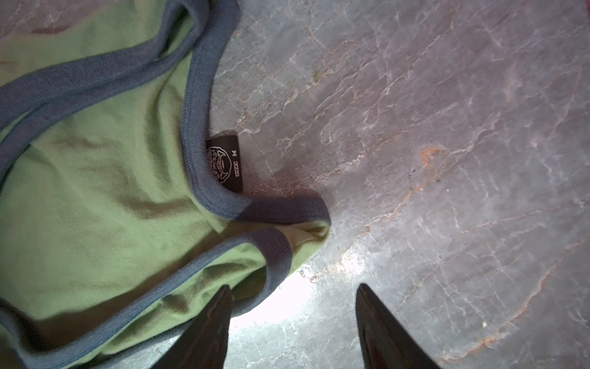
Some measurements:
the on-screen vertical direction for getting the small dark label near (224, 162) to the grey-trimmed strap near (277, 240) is down
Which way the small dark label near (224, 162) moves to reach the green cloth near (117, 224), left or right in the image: left.
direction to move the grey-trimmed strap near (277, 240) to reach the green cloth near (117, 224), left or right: left
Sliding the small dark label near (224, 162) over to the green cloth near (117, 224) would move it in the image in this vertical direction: down.
